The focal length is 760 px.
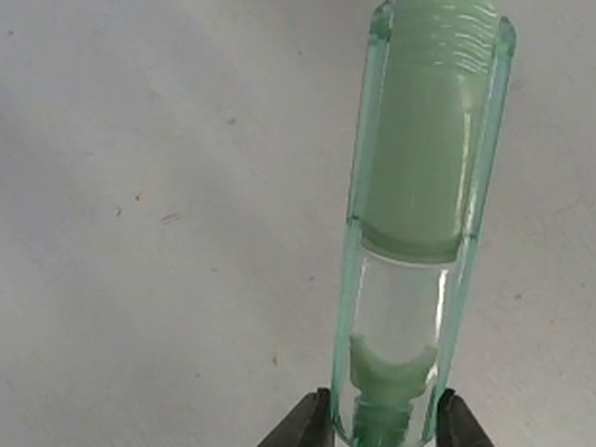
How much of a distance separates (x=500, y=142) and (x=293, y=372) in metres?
0.126

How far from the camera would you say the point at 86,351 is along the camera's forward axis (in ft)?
0.949

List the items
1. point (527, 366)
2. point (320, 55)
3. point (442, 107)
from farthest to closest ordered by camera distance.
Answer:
point (320, 55) > point (527, 366) > point (442, 107)

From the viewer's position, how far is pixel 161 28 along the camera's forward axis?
32.0cm

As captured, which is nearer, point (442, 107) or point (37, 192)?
point (442, 107)

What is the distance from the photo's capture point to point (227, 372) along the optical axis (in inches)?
11.32

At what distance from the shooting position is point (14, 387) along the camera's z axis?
0.286 meters

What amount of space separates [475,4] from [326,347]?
0.176 m

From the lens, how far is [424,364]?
0.136 metres

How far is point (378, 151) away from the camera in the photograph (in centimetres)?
13.8

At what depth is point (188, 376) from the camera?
287 millimetres

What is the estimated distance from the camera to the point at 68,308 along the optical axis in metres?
0.293

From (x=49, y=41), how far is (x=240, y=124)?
3.08 inches

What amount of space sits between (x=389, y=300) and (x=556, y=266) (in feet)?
0.603

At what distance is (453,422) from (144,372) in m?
0.186

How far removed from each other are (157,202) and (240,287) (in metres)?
0.045

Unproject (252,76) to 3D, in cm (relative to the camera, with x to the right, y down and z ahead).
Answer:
(-1.7, -5.7, 31.5)

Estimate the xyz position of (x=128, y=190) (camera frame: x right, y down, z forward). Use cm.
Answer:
(-6.3, -1.1, 30.4)

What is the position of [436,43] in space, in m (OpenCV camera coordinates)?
(0.025, -0.031, 0.136)

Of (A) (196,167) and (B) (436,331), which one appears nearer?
(B) (436,331)

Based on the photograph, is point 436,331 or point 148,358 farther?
point 148,358

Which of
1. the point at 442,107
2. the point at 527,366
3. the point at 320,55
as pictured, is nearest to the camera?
the point at 442,107

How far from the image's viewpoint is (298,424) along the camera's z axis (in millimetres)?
123
